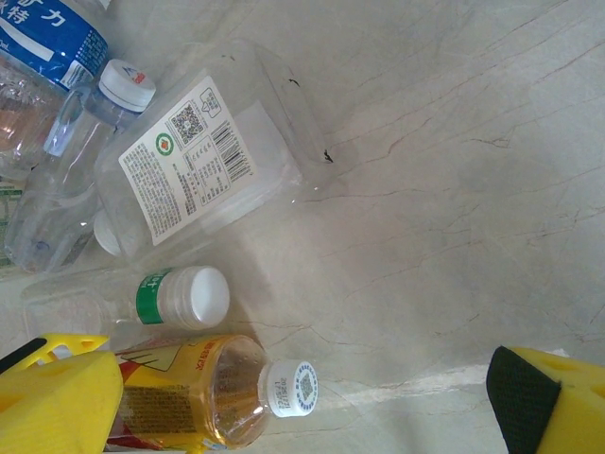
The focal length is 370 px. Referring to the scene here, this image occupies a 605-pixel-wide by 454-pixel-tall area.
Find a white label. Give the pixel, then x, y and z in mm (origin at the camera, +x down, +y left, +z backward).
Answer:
(189,161), at (-37, 59, -203)

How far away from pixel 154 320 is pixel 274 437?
0.120 meters

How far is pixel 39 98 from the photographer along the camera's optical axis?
0.805 feet

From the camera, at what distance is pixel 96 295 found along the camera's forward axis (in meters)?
0.253

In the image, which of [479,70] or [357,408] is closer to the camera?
[479,70]

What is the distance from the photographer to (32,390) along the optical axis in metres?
0.070

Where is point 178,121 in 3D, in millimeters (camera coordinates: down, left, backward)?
(-58, 65, -201)

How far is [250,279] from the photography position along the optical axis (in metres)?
0.256

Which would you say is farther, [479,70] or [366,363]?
[366,363]

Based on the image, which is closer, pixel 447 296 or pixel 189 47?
pixel 447 296

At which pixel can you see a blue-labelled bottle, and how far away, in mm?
[47,38], 235 mm

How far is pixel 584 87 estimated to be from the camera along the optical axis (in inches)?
6.49

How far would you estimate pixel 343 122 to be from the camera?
214 mm

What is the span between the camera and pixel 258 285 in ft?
0.831

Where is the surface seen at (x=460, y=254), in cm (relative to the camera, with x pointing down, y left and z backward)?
(1.4, -8.6, -19.5)

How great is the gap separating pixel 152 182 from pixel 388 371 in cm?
17.8

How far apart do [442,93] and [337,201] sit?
0.080 metres

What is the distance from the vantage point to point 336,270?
0.745 feet

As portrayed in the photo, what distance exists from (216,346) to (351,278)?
0.296 ft
